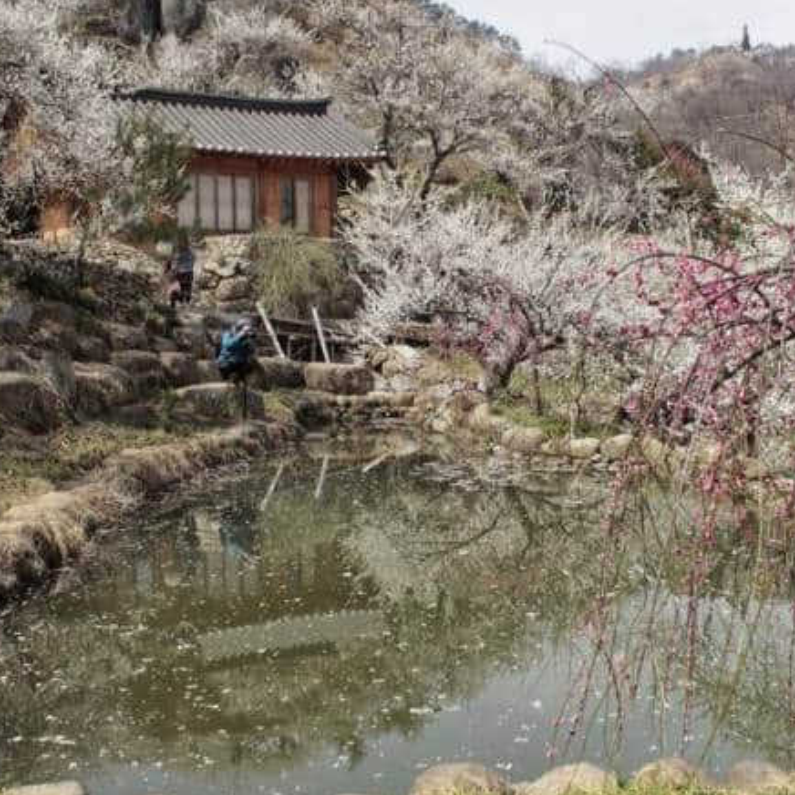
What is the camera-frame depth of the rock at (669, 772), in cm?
434.8
